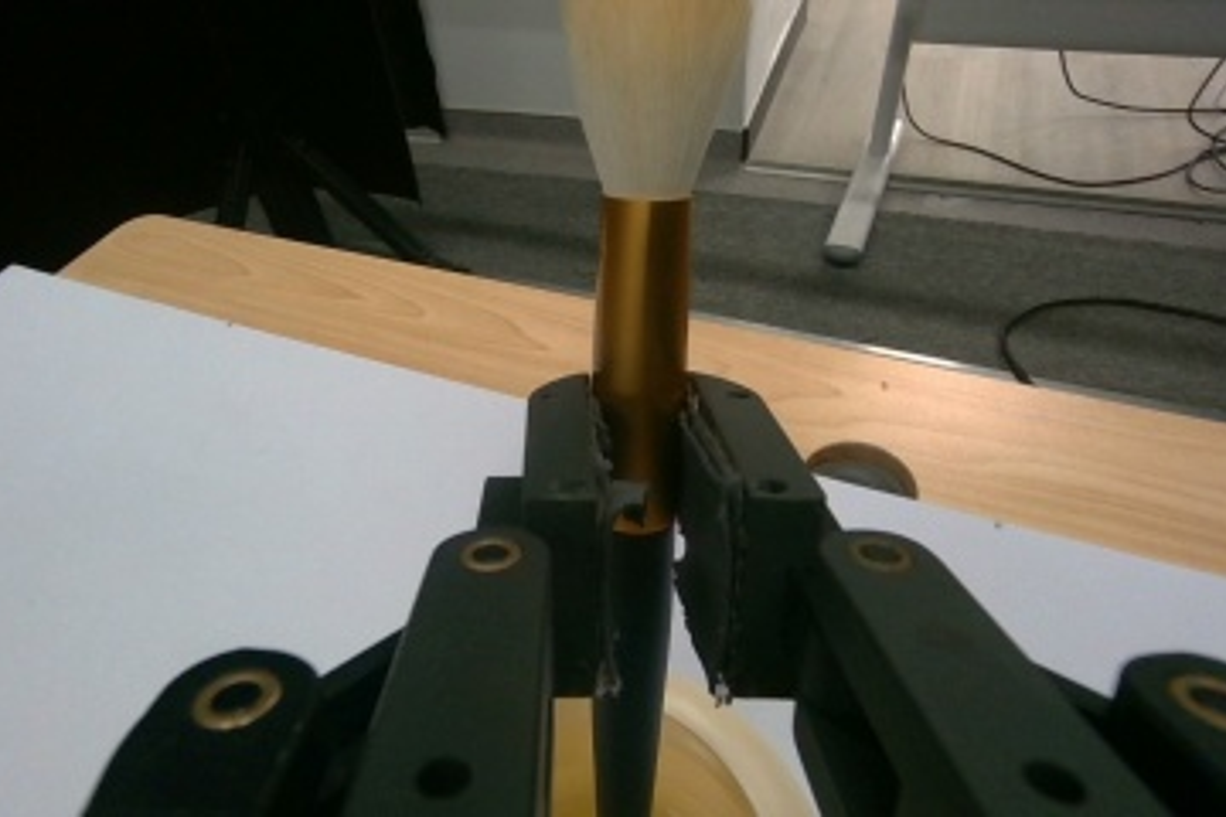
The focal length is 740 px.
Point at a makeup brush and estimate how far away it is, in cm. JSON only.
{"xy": [655, 45], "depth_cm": 8.0}
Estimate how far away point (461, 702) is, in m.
0.05
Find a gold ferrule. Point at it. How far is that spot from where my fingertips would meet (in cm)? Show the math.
Where the fingertips would meet: pixel (629, 451), depth ≈ 11.2 cm
Gold ferrule: pixel (645, 277), depth ≈ 8.9 cm
Ahead = object depth - fingertip depth = 8.9 - 11.2 = -2.3 cm
Right of the fingertips ≈ 0.0 cm
Down from the fingertips ≈ -2.2 cm
Straight-line distance = √(ahead² + right² + down²) = √((-2.3)² + 0.0² + (-2.2)²) = 3.2 cm
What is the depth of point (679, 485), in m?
0.10
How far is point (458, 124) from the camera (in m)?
1.90
